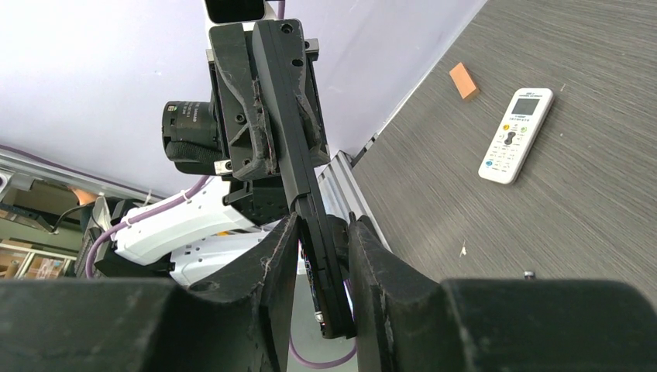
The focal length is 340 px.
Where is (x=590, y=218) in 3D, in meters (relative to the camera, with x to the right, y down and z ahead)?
(0.276, 0.034, 0.352)

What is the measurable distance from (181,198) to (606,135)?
1.597ft

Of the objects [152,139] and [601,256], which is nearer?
[601,256]

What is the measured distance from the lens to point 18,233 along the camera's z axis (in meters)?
2.913

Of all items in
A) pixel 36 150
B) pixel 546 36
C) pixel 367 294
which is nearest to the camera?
pixel 367 294

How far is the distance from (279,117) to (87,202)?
74.3 centimetres

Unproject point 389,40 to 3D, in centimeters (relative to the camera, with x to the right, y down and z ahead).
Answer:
(11.5, -28.7, 65.5)

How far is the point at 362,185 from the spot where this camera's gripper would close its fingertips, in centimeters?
54.1

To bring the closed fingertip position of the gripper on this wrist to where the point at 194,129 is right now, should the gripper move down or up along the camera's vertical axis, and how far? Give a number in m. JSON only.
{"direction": "up", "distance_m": 0.068}

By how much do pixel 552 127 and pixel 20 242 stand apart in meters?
3.975

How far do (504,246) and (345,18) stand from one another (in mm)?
469

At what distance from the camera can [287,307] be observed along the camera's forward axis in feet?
0.357

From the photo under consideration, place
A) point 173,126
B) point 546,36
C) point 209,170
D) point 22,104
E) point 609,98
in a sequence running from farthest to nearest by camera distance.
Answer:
point 22,104
point 546,36
point 609,98
point 209,170
point 173,126

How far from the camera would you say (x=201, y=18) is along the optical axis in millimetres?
552

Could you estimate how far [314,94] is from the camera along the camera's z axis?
9.14 inches

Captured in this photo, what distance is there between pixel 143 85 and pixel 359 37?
0.407 m

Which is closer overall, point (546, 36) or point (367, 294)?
point (367, 294)

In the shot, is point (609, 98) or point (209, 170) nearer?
point (209, 170)

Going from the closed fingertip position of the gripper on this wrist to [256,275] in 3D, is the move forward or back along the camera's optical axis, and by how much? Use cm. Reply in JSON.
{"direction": "back", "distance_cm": 6.8}

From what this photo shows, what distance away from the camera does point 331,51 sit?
642mm

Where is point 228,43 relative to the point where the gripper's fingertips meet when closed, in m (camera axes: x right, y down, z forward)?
(-0.061, -0.107, 0.060)

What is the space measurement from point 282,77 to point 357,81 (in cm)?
57.4

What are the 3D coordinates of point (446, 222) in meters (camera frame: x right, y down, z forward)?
(0.172, 0.053, 0.496)

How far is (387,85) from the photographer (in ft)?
2.350

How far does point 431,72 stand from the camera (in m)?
0.636

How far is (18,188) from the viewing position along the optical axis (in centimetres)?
62.6

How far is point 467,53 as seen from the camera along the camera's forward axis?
1.895 feet
